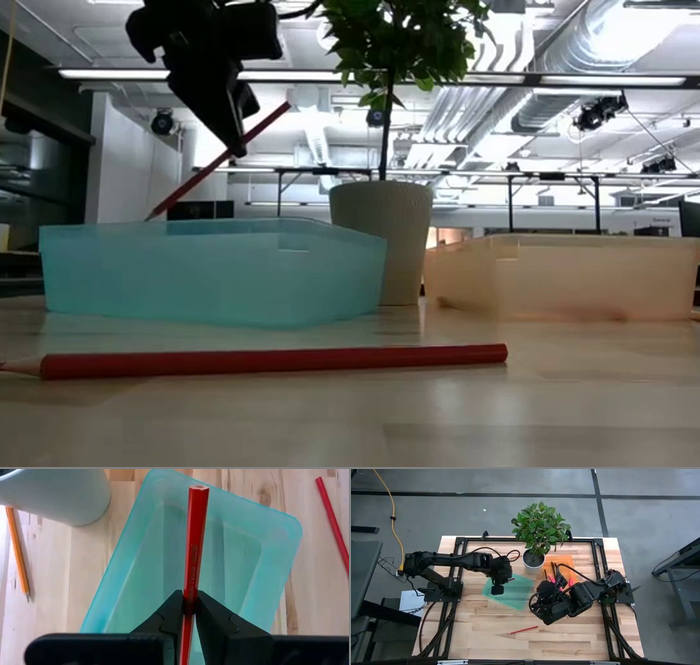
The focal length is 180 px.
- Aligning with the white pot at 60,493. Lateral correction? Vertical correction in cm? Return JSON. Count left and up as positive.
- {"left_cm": 11.6, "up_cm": 6.5}
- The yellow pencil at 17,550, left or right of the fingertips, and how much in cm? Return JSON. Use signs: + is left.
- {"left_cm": 23.5}
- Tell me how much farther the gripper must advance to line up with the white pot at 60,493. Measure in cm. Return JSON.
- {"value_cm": 7.7}
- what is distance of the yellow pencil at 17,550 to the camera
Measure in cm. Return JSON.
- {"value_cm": 24.8}
